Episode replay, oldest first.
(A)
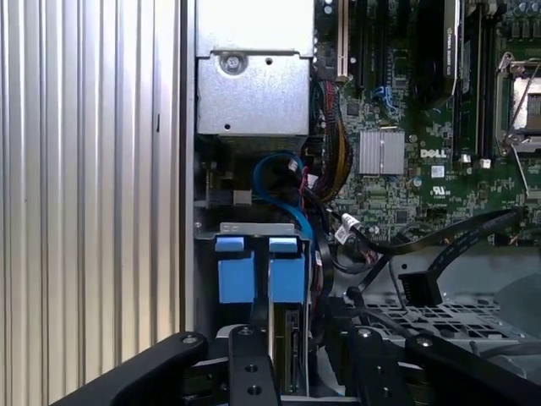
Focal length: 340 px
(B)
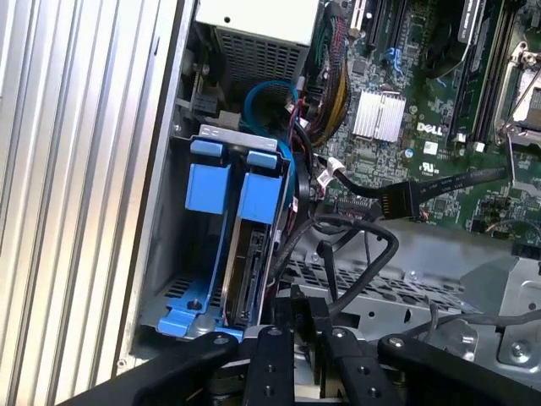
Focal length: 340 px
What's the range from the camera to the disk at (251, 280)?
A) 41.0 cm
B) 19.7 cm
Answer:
B
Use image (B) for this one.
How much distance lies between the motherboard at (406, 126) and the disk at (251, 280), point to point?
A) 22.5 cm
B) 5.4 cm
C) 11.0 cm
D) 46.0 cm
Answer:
A
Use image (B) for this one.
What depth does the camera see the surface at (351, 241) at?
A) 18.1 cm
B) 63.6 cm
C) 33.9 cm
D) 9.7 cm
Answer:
C
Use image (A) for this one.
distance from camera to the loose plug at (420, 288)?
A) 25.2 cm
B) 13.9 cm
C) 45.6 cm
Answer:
B
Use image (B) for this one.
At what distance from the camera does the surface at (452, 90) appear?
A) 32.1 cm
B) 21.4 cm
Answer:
A
